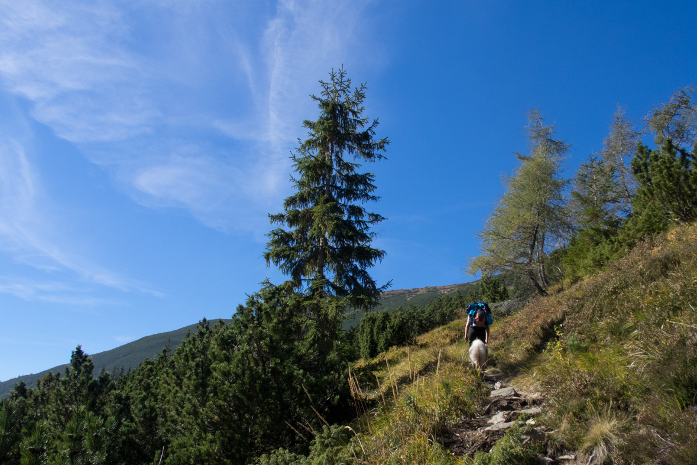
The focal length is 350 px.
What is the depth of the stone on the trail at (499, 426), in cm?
392.8
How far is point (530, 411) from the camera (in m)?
4.13
